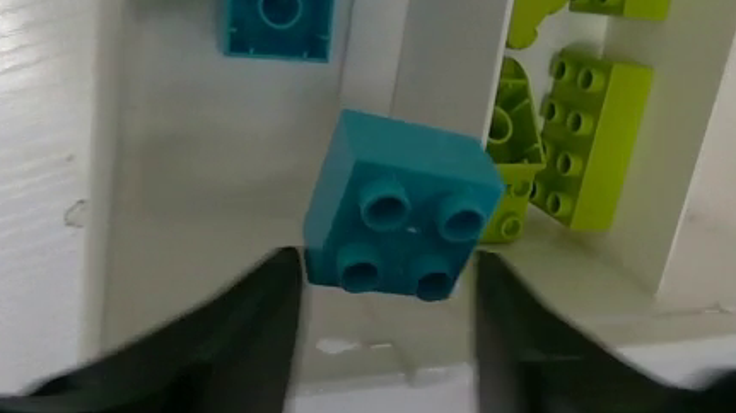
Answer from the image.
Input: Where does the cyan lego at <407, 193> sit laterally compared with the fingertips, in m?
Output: 0.007 meters right
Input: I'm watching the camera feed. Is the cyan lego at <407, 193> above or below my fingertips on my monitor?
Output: above
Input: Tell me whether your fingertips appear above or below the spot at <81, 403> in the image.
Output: above
